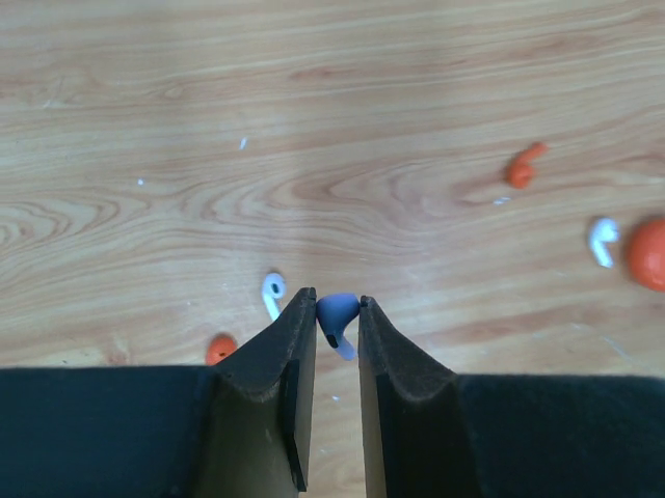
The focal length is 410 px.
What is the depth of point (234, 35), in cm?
23.0
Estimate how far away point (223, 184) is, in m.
0.24
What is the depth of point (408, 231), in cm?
25.8
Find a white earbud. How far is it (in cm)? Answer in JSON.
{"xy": [604, 232], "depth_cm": 26.1}
